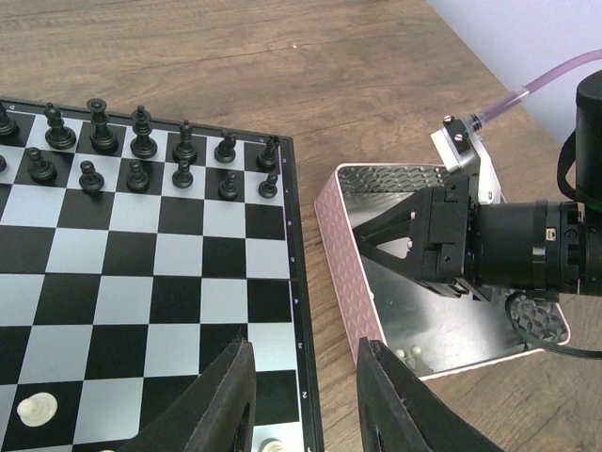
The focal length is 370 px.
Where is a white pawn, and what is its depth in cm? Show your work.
Position in the image: (36, 410)
Edge pixels: (32, 396), (45, 423)
Size in pixels = sqrt((45 - 32)^2 + (423 - 396)^2) = 30 px
True size ≈ 1.6 cm
Distance from the camera = focal length * true size / size in pixels = 370 * 1.6 / 30 = 19.7 cm
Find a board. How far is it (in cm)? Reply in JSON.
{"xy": [128, 287], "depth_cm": 23.8}
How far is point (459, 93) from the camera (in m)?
0.496
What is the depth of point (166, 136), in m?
0.302
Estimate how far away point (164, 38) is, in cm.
37.9
